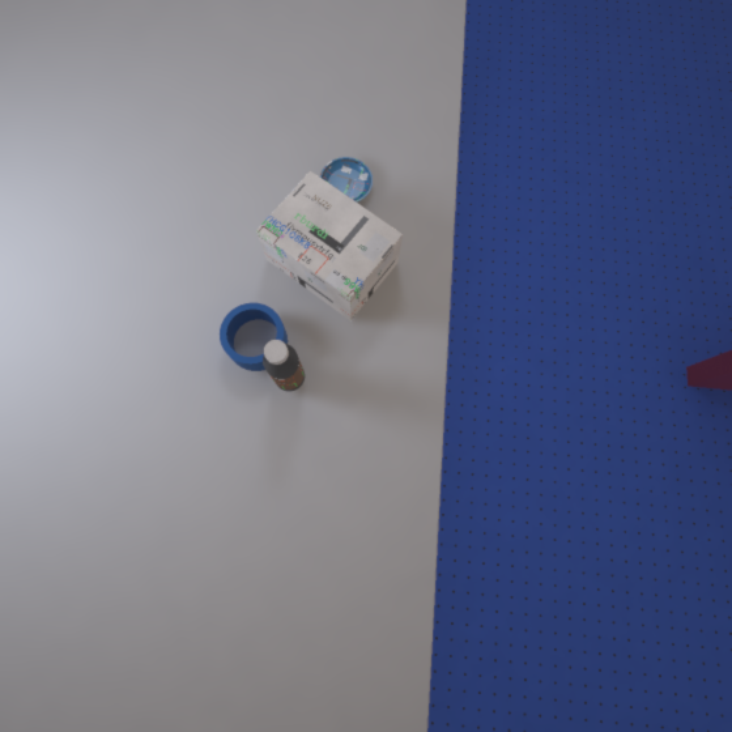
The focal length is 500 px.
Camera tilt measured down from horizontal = 76°
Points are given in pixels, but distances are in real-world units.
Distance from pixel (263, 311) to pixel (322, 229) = 15 cm
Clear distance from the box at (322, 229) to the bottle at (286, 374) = 11 cm
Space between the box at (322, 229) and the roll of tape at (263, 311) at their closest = 7 cm
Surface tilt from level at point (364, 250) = 0°
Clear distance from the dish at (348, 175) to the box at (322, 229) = 2 cm
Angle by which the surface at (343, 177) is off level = 0°
